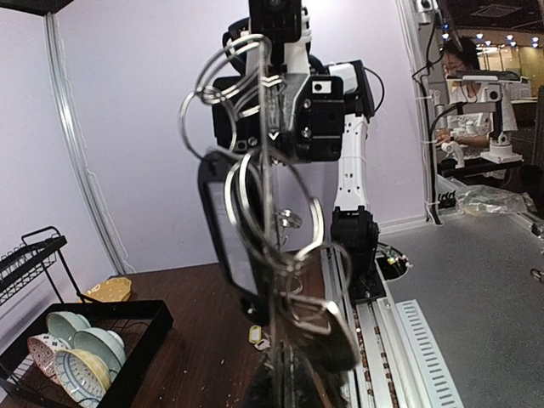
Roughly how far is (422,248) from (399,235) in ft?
0.294

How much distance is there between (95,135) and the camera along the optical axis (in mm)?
743

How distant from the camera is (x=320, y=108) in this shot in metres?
0.205

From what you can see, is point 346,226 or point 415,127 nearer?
point 346,226

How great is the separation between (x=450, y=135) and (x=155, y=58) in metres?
1.122

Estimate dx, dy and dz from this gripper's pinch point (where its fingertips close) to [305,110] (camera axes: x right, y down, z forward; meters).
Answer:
(0.017, -0.127, 0.106)

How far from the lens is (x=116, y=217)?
0.835 m

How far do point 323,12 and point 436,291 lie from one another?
0.673m

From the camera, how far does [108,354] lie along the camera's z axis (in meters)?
0.372

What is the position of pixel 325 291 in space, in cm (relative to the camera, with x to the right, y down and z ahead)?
(9.2, 16.3, 56.4)

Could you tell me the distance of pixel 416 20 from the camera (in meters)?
0.544

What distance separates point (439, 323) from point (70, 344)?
0.679 metres

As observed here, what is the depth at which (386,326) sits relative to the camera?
426mm

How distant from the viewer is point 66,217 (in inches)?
27.58

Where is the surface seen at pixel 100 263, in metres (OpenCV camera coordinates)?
(-0.597, 0.169, 0.814)

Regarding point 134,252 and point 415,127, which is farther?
point 134,252

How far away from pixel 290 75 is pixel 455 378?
40.6 centimetres

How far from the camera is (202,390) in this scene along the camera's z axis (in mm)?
378

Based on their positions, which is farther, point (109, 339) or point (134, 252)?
point (134, 252)

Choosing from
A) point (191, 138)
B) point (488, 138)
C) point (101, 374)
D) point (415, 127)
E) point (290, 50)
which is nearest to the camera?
point (290, 50)

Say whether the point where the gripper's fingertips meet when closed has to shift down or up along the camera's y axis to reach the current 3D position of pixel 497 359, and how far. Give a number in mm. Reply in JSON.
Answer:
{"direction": "down", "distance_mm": 156}

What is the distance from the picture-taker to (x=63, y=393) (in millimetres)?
349

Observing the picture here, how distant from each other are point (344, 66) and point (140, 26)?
0.586 meters

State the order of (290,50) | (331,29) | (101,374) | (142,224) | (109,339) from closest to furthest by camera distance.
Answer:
1. (290,50)
2. (101,374)
3. (109,339)
4. (331,29)
5. (142,224)

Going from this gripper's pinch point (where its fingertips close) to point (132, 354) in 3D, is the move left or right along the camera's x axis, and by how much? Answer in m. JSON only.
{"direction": "left", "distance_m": 0.238}

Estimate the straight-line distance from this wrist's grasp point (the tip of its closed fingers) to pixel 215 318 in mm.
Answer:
504

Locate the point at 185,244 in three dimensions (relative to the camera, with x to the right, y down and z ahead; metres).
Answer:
(-0.290, 0.099, 0.842)
